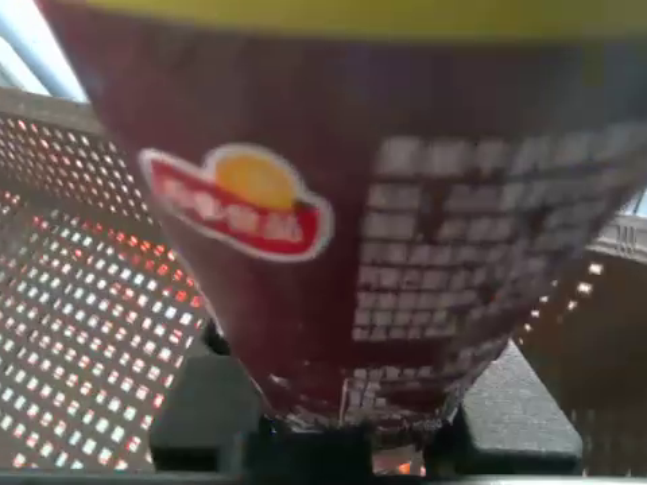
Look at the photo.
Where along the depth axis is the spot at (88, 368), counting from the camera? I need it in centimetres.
About 24.6 cm.
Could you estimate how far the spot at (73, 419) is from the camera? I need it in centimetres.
It's roughly 23.3 cm from the lens.
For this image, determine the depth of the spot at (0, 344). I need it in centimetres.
The spot at (0, 344) sits about 26.4 cm away.
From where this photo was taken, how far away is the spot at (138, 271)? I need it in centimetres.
About 27.5 cm from the camera.
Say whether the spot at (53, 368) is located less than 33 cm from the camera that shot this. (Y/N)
Y
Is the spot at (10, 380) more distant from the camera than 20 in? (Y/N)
N
